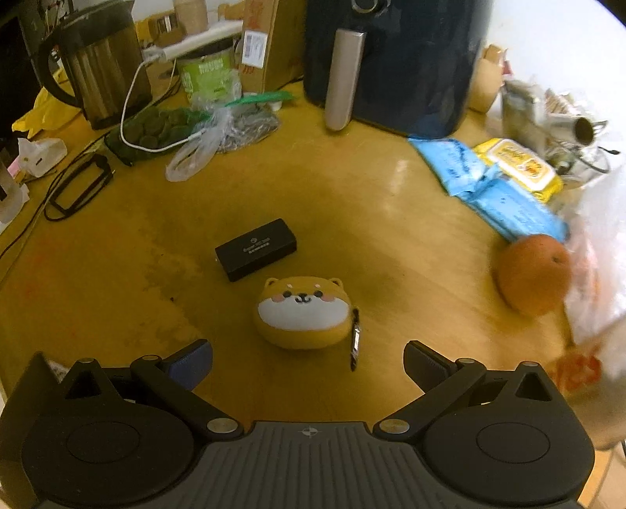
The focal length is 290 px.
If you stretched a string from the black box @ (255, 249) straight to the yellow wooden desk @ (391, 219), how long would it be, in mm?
142 mm
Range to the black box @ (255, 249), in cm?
25.1 cm
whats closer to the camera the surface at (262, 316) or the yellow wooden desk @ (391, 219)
the surface at (262, 316)
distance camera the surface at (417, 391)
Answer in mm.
202 mm
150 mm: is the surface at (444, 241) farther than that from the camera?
yep
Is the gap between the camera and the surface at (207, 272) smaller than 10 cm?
nope
